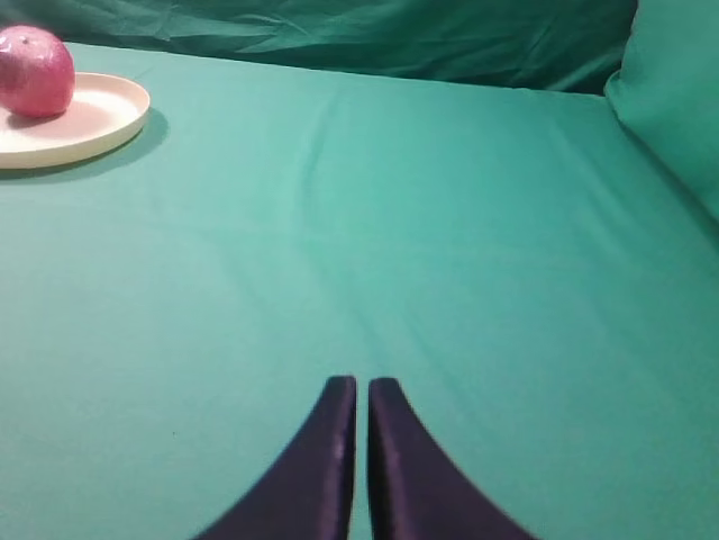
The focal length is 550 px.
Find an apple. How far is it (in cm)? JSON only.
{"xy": [37, 73], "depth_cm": 49.2}
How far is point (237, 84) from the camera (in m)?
0.63
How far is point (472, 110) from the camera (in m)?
0.60
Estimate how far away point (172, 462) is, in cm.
25.7
